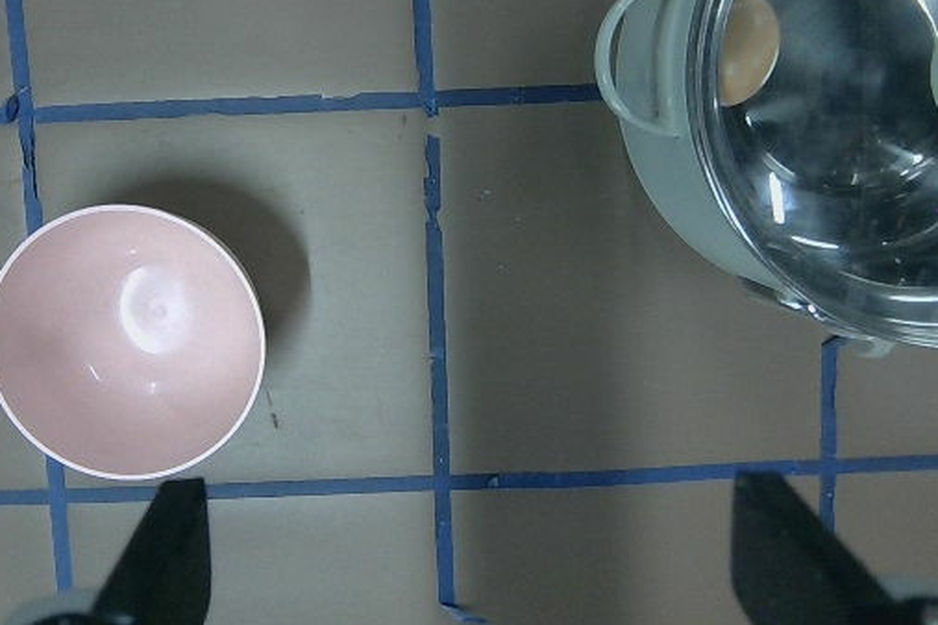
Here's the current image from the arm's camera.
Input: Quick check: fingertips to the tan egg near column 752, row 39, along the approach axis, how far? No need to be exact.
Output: Approximately 0.29 metres
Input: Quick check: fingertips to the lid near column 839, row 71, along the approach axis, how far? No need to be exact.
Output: Approximately 0.33 metres
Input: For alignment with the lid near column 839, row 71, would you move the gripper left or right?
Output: Right
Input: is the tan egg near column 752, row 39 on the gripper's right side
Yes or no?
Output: Yes
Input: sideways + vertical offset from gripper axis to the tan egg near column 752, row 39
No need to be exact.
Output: Right by 0.16 metres, then up by 0.10 metres
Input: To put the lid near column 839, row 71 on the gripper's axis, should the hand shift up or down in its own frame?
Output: Up
